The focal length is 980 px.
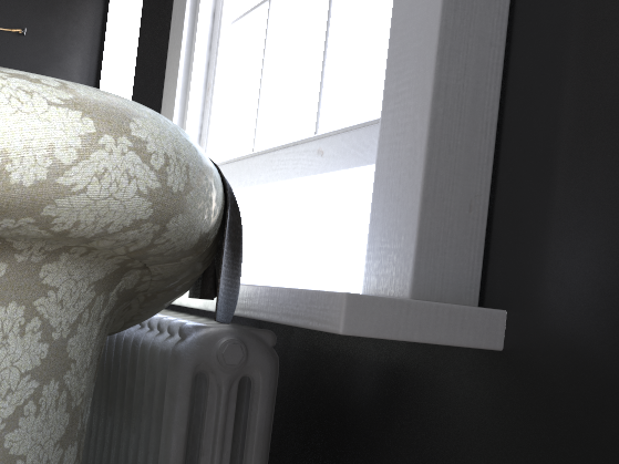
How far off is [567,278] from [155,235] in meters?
0.64

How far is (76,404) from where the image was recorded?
4.88ft

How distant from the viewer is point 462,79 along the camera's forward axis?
1.72 meters

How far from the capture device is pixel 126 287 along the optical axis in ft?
5.13

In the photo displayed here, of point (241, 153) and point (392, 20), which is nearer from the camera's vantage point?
point (392, 20)

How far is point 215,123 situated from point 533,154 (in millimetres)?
1646

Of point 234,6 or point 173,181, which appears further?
point 234,6

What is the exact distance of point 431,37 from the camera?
5.65 ft

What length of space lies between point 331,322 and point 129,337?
1.00 m

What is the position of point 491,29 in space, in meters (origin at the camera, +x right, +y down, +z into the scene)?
(0.31, -0.35, 1.74)

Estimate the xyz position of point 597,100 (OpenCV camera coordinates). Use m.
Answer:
(0.43, -0.20, 1.52)

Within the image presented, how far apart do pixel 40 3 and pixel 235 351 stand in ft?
12.3

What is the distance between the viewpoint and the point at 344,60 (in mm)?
2305

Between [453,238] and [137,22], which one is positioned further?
[137,22]

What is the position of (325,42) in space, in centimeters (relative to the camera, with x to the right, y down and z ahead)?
(4, -46, 240)

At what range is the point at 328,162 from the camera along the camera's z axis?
225cm

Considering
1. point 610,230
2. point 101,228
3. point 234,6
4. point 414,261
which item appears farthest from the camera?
point 234,6

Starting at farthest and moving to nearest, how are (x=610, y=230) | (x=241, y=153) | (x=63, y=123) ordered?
(x=241, y=153), (x=610, y=230), (x=63, y=123)

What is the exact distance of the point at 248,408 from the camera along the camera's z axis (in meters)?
2.17

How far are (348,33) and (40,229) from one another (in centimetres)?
132

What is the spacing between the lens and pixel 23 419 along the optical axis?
1310 mm

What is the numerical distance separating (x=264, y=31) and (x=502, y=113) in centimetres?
125

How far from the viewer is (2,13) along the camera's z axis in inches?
203
